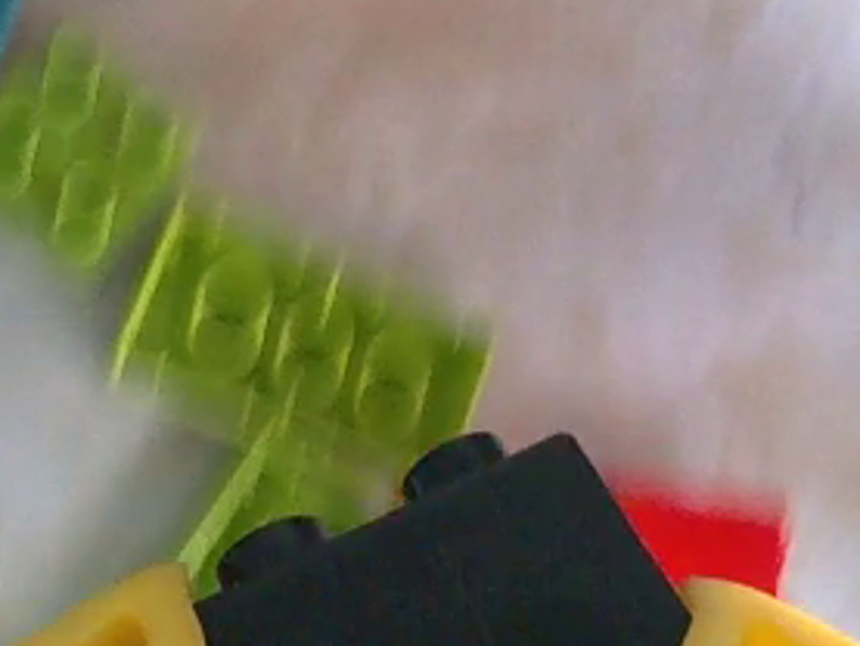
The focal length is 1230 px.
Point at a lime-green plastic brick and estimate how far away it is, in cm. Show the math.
Location: (243, 324)
Edges: (274, 418), (340, 271)
Apparent size = sqrt((340 - 274)**2 + (418 - 271)**2) = 161 px
Physical size ~ 2.8 cm
Distance from the camera = focal length * physical size / apparent size = 1230 * 2.8 / 161 = 21.4 cm
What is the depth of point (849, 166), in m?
0.297
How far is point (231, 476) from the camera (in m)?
0.206
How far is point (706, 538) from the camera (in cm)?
22.8
